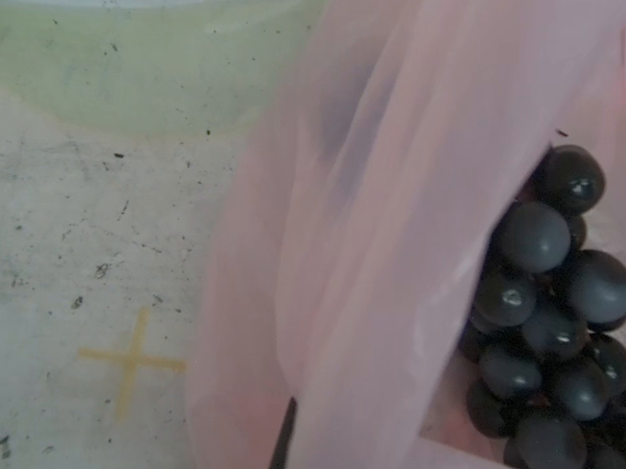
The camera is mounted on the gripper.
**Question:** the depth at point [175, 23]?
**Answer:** Estimated at 6.8 inches.

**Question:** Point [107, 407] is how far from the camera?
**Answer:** I'd estimate 5.9 inches.

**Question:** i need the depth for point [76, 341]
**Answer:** It's roughly 5.9 inches from the lens.

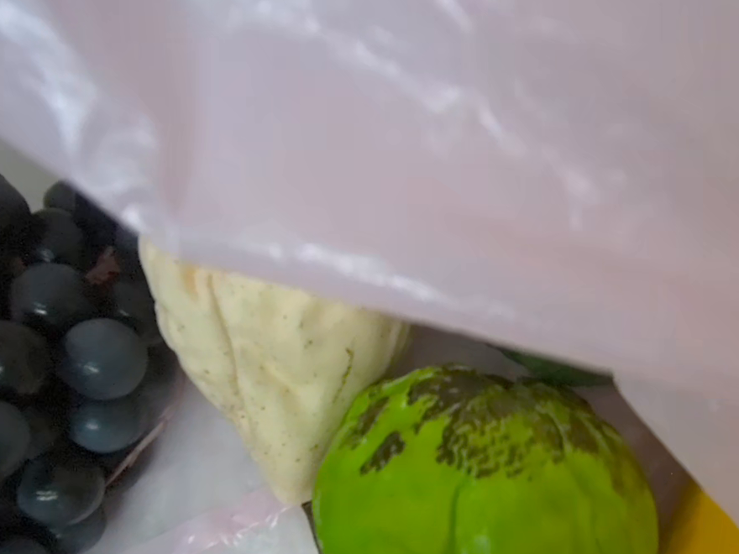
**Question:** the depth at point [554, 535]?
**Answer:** Estimated at 3.3 inches.

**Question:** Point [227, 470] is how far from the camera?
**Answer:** I'd estimate 6.8 inches.

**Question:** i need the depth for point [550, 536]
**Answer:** It's roughly 3.3 inches from the lens.

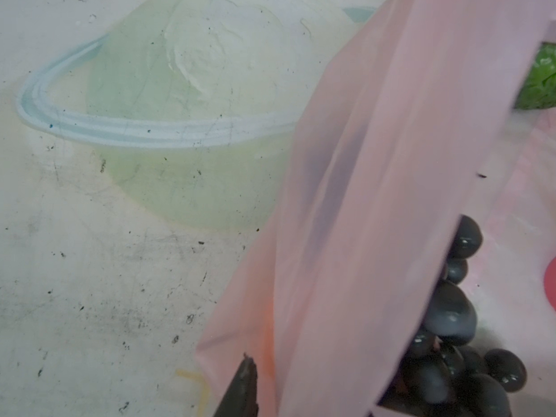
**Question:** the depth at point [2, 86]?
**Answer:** Estimated at 8.4 inches.

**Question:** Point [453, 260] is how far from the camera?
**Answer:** I'd estimate 4.9 inches.

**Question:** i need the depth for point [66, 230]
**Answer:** It's roughly 7.2 inches from the lens.

